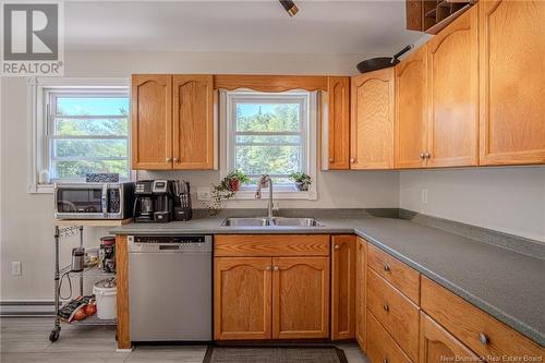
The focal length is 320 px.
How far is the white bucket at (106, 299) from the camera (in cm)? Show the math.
Edges: (104, 279), (105, 320)
True span: about 31.8 cm
Span in the image = sqrt((105 - 104)^2 + (320 - 279)^2) = 41 px
Distance = focal length * true span / span in the image = 320 * 31.8 / 41 = 248.2 cm
